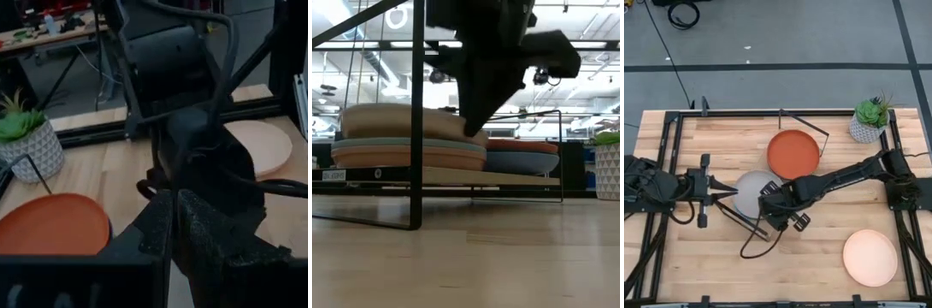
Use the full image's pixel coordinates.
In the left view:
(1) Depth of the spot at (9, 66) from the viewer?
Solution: approximately 2.778 m
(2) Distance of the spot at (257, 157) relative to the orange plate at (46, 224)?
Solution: approximately 0.442 m
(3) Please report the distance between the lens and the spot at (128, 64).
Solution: approximately 0.222 m
